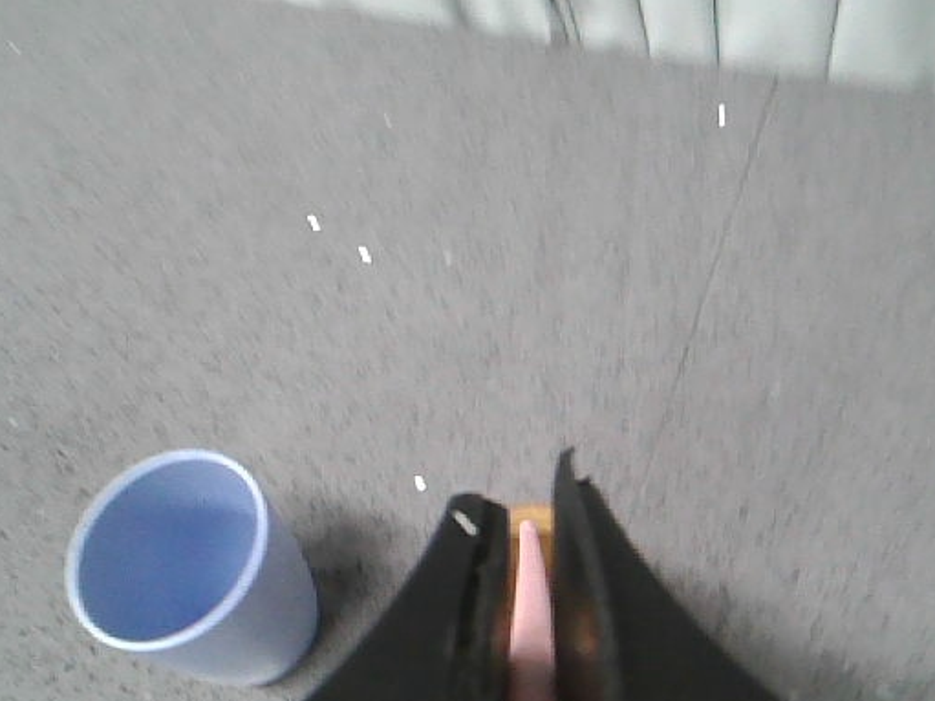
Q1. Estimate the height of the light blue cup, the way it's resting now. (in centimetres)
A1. 10.7 cm.

